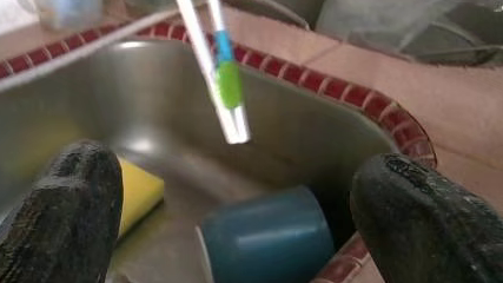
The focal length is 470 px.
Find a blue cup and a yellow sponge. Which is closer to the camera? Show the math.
Blue cup: at (265, 245), depth ≈ 35.7 cm
Yellow sponge: at (143, 188), depth ≈ 47.3 cm
Compare the depths: 35.7 < 47.3
Closer: blue cup
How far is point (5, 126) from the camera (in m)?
0.417
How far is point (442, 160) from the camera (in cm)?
28.7
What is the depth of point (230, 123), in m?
0.282
